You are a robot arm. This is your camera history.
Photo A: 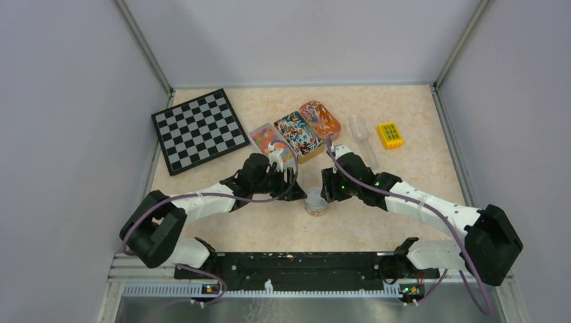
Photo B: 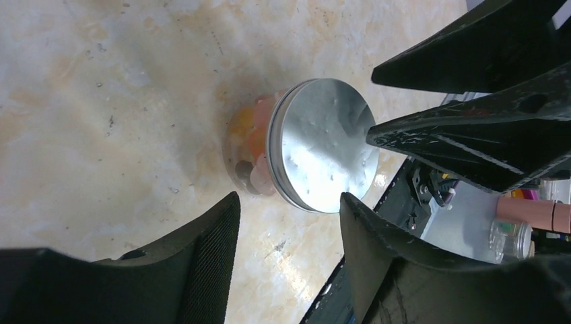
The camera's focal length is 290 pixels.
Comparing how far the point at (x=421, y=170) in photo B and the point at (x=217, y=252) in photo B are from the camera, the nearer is the point at (x=217, y=252) in photo B.
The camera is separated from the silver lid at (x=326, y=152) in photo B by 17 centimeters.
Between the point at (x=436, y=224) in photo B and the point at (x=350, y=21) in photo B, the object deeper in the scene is the point at (x=436, y=224) in photo B.
